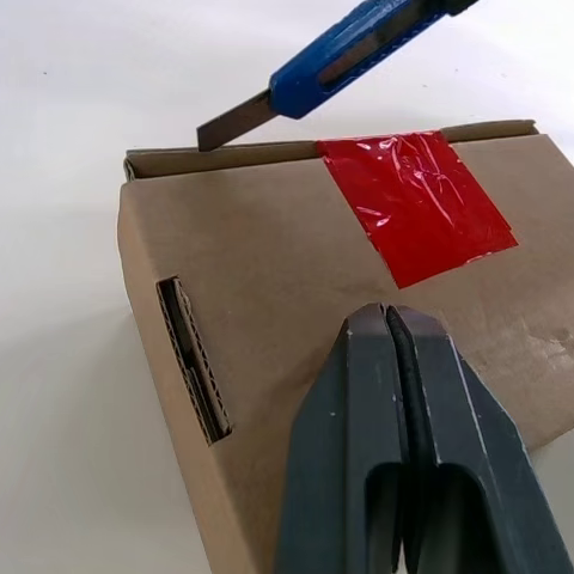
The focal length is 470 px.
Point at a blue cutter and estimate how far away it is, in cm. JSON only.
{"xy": [380, 24], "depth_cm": 10.2}
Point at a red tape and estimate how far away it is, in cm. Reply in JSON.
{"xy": [422, 209], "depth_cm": 13.3}
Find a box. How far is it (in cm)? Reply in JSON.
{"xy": [250, 257], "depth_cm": 10.7}
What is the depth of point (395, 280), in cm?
11.7
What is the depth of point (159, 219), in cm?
10.4
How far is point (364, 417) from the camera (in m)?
0.061
